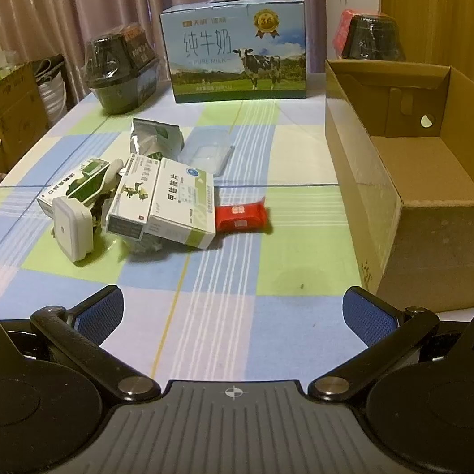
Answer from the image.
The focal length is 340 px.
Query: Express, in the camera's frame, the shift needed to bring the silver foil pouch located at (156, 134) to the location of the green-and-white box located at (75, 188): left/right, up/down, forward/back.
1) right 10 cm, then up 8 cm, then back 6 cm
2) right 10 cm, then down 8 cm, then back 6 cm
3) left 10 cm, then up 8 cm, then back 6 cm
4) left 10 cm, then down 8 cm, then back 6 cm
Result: 4) left 10 cm, then down 8 cm, then back 6 cm
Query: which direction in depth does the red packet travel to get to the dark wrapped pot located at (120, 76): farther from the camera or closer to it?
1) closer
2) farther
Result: 2) farther
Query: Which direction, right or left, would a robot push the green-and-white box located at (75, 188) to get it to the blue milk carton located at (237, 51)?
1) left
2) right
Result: 2) right
